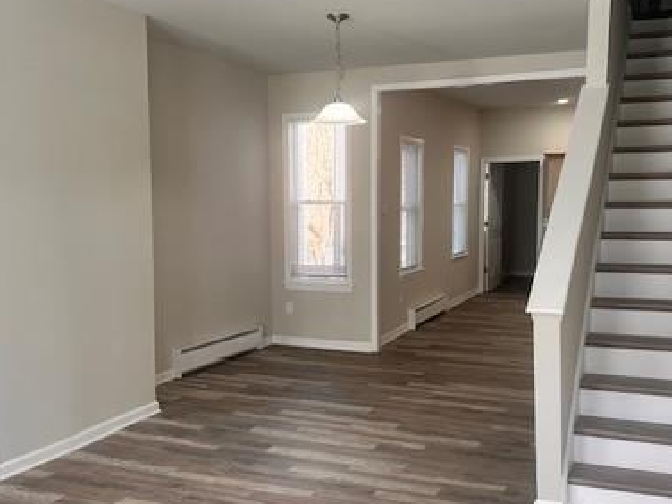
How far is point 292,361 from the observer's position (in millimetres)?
6693

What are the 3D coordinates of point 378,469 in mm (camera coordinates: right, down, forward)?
(221, 1146, 4080)

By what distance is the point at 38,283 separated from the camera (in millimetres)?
4116

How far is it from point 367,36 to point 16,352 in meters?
3.15

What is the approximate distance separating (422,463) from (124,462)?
161 centimetres

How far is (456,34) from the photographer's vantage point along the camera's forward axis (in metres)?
5.49

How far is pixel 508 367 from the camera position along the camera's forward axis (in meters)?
6.44

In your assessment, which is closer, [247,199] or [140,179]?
[140,179]

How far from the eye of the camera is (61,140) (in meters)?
4.24

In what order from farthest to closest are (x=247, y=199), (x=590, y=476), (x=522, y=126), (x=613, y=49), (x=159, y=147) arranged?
(x=522, y=126)
(x=247, y=199)
(x=159, y=147)
(x=613, y=49)
(x=590, y=476)

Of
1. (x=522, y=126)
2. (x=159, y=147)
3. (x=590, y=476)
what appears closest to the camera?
(x=590, y=476)

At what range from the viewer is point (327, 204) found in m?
7.32

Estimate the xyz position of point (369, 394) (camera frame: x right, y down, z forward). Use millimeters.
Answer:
(238, 1028, 5611)

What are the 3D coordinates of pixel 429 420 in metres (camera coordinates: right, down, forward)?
(0.60, 1.07, 4.93)

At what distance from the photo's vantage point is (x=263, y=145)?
7.30 meters

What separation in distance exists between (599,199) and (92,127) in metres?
2.93

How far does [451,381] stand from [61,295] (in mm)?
3018

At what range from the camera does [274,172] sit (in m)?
7.39

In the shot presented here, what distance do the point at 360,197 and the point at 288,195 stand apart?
2.30 feet

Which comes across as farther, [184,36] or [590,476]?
[184,36]

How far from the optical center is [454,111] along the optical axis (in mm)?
9554

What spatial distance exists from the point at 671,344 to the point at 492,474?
1.10m

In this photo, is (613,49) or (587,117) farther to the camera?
(613,49)
